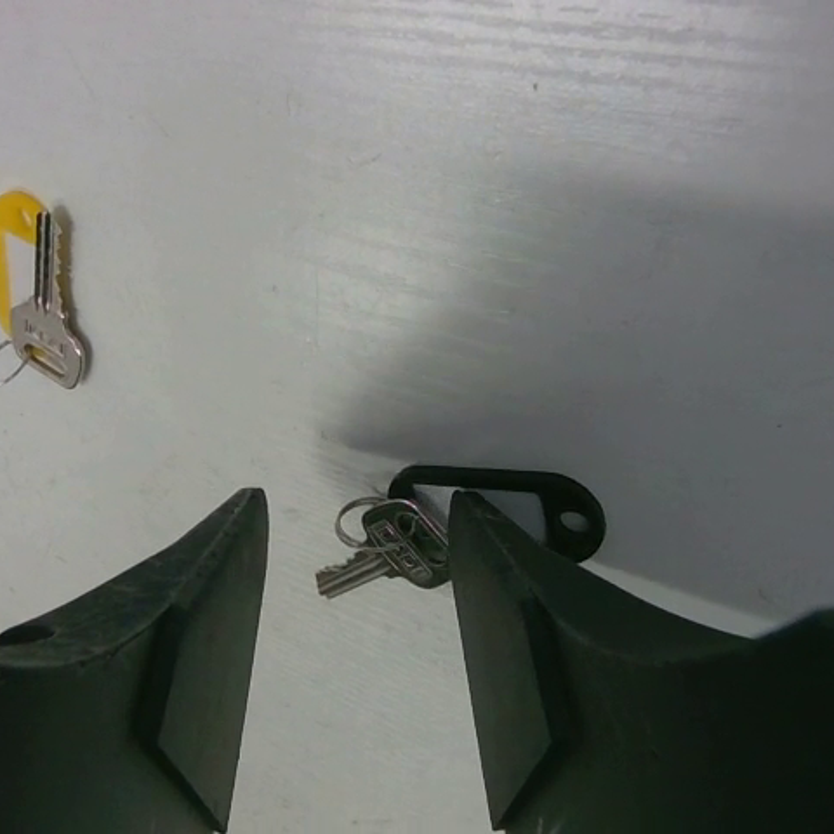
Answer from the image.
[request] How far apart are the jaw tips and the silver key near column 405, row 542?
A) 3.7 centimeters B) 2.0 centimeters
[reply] B) 2.0 centimeters
